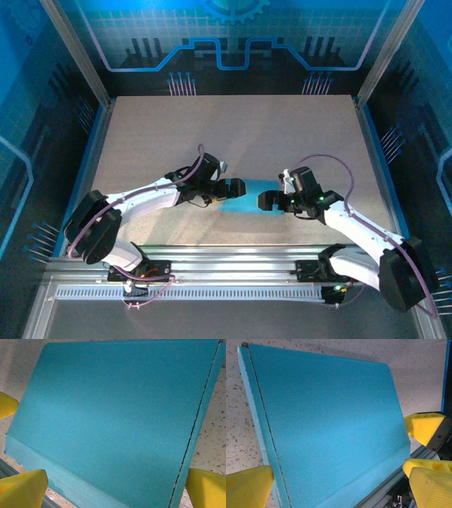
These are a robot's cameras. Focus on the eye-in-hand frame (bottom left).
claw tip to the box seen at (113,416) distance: 2 in.
